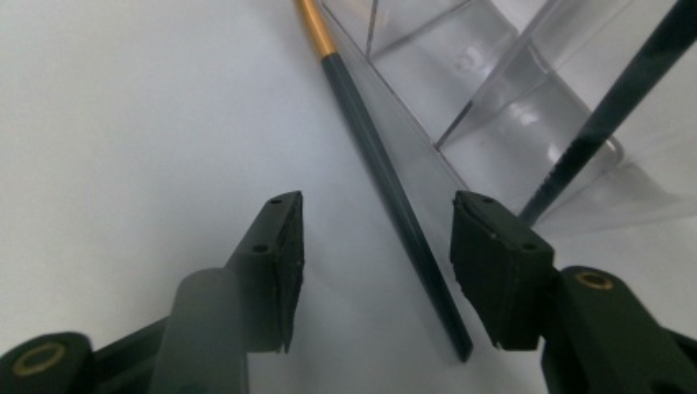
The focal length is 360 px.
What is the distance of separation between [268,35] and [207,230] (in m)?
0.076

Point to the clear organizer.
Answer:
[525,91]

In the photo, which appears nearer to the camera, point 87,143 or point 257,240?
point 257,240

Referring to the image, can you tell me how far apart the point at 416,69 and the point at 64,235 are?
0.134 meters

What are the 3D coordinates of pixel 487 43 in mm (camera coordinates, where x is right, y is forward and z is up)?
(52, 133, 58)

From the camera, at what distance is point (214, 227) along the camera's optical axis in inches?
4.69

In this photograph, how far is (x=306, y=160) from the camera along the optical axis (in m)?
0.125

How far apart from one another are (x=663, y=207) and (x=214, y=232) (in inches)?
6.10

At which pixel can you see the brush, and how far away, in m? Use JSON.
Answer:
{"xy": [387, 189], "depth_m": 0.120}

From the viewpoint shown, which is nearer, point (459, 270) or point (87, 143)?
point (459, 270)

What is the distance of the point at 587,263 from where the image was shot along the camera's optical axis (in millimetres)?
119

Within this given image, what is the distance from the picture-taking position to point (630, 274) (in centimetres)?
11.9

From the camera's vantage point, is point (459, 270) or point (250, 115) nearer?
point (459, 270)

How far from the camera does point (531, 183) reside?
122 millimetres

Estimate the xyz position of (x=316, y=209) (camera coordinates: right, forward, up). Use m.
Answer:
(-0.010, 0.121, -0.004)

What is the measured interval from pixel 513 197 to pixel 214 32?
12.5 centimetres

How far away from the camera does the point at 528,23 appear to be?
0.442 ft

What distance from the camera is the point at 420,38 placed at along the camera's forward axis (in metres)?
0.133

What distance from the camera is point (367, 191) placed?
4.83 inches
